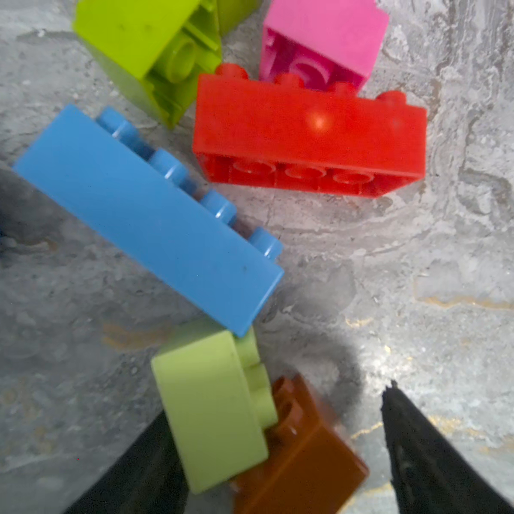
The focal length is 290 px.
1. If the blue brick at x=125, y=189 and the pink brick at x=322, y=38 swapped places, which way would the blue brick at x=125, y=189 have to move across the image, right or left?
right
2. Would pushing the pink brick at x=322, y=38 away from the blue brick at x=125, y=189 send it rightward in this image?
yes
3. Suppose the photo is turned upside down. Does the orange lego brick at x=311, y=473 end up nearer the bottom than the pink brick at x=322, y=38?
no
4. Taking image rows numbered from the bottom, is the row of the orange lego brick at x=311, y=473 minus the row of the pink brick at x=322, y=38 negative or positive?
negative
